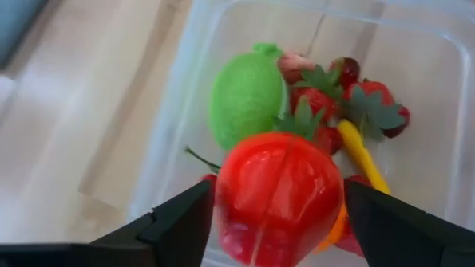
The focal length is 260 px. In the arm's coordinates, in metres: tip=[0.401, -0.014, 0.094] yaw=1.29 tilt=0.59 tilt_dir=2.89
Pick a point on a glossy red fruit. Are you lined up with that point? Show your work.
Glossy red fruit: pixel (271, 172)
Going straight down, the gripper lands at: (280, 192)
Offset right in the picture ≈ -0.004 m
Offset up in the picture ≈ 0.006 m
Picture right, in the arm's axes = (cos(yaw), sin(yaw)) = (cos(1.29), sin(1.29)) = (0.277, 0.961)
Picture up, in the arm's axes = (-sin(yaw), cos(yaw)) = (-0.961, 0.277)
Move = offset right × picture right + offset up × picture up = -0.004 × (0.277, 0.961) + 0.006 × (-0.961, 0.277) = (-0.007, -0.002) m
New position = tip + move = (0.401, -0.014) + (-0.007, -0.002) = (0.394, -0.016) m
Distance to move = √((-0.007)² + (-0.002)²) = 0.007 m
Lined up (within 0.02 m)? 0.007 < 0.02, so yes
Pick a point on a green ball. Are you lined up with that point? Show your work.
Green ball: pixel (247, 95)
Going straight down, the gripper lands at: (280, 192)
Offset right in the picture ≈ -0.016 m
Offset up in the picture ≈ 0.059 m
Picture right, in the arm's axes = (cos(yaw), sin(yaw)) = (cos(1.29), sin(1.29)) = (0.277, 0.961)
Picture up, in the arm's axes = (-sin(yaw), cos(yaw)) = (-0.961, 0.277)
Move = offset right × picture right + offset up × picture up = -0.016 × (0.277, 0.961) + 0.059 × (-0.961, 0.277) = (-0.061, 0.001) m
New position = tip + move = (0.401, -0.014) + (-0.061, 0.001) = (0.340, -0.013) m
Distance to move = √((-0.061)² + 0.001²) = 0.061 m
Lined up (within 0.02 m)? 0.061 ≥ 0.02, so no
